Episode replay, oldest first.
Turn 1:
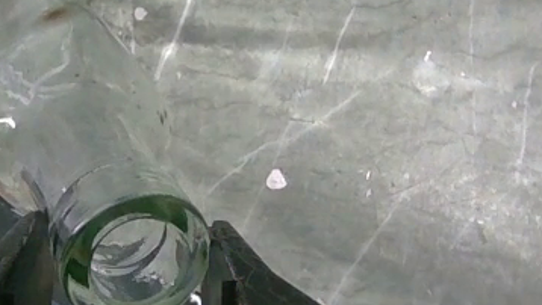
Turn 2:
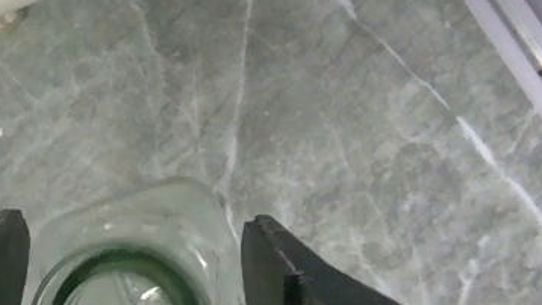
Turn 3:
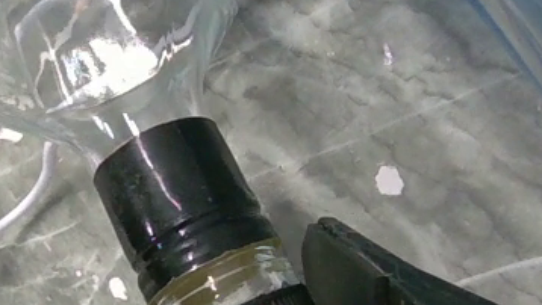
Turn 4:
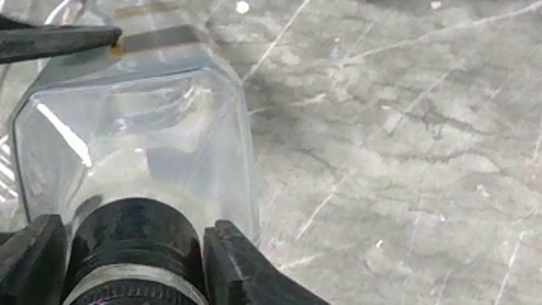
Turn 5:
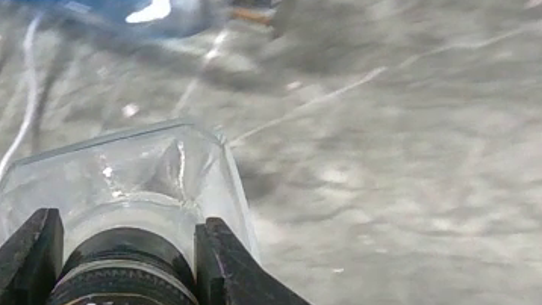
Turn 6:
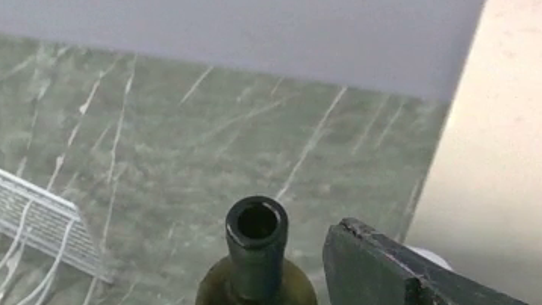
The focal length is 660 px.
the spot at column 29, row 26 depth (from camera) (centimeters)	76.9
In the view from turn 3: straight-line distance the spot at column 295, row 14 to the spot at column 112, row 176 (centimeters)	7.6
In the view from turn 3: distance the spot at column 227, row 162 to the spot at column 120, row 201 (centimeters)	2.2
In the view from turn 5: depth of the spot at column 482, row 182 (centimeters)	33.0
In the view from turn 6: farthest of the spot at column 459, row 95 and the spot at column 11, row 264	spot at column 11, row 264
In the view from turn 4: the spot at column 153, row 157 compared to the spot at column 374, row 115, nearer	spot at column 153, row 157
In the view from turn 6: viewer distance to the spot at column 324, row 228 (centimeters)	64.0
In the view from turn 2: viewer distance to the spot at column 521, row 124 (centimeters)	38.8
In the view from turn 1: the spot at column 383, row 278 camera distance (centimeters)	26.6
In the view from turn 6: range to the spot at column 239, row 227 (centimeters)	31.8
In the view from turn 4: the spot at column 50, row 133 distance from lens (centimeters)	19.2
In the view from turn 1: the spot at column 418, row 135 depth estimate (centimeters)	24.6
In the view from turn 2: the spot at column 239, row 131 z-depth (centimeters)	36.7
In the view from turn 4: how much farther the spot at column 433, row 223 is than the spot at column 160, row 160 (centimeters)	14.0
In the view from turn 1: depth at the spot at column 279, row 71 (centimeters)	27.4
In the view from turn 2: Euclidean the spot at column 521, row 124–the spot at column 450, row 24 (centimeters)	6.7
